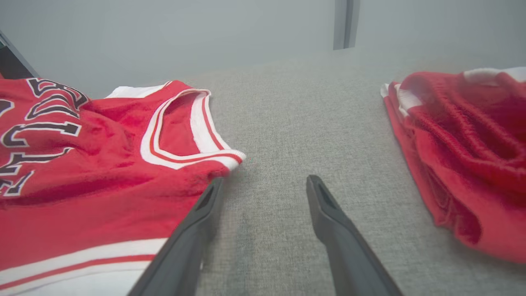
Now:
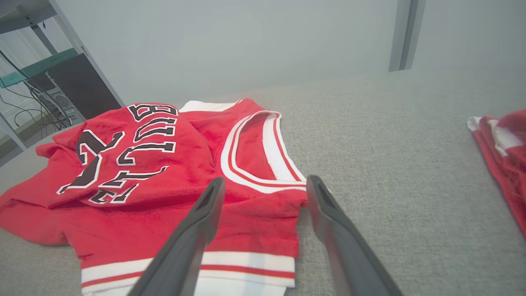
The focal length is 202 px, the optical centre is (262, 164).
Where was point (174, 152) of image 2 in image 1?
[78, 135]
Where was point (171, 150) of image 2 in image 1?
[74, 133]
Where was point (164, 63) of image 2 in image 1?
[99, 50]
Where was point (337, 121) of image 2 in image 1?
[262, 97]
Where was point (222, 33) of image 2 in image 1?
[160, 16]
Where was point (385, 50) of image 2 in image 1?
[328, 34]
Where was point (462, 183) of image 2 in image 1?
[367, 145]
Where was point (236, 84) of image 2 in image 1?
[183, 71]
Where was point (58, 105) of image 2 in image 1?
out of view
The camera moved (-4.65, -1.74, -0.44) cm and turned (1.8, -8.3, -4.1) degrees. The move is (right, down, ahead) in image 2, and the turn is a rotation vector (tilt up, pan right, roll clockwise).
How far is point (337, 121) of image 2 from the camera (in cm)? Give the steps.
Same point in image 1: (262, 97)
Lens distortion: small
Without the rotation = (262, 97) rotated by (-1.8, 8.3, 4.1) degrees = (296, 104)
Disparity in x = 296 - 337 = -41 px
Pixels from centre = 296 - 262 = 34 px
Depth = (focal length * move right - pixels from centre * move ahead) / disparity = (202 * (-4.65) - 34 * (-0.44)) / (-41) = (-939.3 - (-14.96)) / (-41) = -924.34 / (-41) = 22.5 cm
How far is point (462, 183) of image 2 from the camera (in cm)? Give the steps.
Same point in image 1: (367, 145)
Lens distortion: too large to triangulate
Depth ~ 14.1 cm
